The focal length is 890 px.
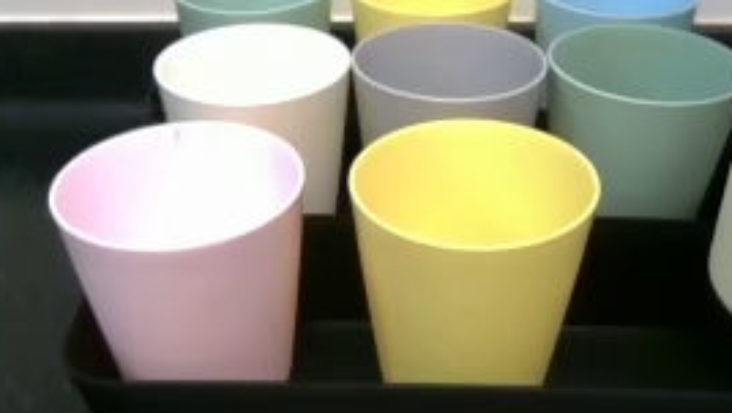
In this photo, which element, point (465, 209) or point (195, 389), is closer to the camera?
point (195, 389)

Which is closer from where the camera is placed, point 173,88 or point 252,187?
point 252,187

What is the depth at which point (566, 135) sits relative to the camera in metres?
0.343

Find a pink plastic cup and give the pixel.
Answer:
(181, 247)

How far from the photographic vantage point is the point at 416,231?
1.011 ft

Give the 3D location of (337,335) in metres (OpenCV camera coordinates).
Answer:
(-0.011, 0.050, 0.345)

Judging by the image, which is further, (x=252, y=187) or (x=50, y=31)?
(x=50, y=31)

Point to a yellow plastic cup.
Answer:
[476, 247]

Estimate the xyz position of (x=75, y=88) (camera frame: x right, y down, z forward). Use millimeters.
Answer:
(-170, -68, 523)

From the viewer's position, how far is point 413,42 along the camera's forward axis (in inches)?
15.17

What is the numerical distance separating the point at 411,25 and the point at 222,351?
17.6cm

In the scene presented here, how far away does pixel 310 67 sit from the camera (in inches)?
14.97

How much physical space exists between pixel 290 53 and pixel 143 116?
6.12 inches

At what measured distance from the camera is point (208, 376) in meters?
0.280

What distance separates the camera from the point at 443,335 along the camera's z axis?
264mm

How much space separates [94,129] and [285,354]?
0.831ft

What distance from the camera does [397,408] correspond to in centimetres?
26.2

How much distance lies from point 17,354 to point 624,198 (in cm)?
24.3

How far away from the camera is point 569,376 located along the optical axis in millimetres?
321
